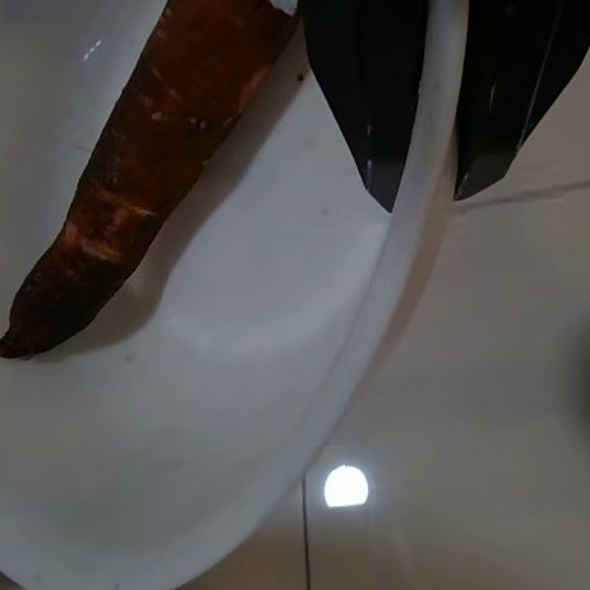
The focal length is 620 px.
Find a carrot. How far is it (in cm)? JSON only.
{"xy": [143, 160], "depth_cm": 13.0}
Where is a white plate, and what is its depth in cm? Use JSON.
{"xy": [187, 456], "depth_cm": 12.5}
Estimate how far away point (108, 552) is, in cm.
10.9
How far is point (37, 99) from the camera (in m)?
0.17
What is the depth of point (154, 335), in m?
0.15
